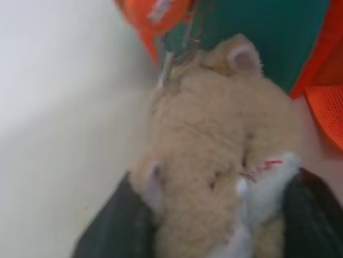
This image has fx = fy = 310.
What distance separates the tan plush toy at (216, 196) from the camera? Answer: That's 7.3 centimeters.
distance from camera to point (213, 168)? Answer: Looks like 7.6 centimeters.
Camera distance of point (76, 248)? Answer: The depth is 6.3 centimeters.
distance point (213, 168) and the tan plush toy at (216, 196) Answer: Just about 0.7 centimeters.
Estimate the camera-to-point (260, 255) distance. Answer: It's about 7.4 centimeters away.
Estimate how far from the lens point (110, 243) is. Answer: The depth is 6.2 centimeters.
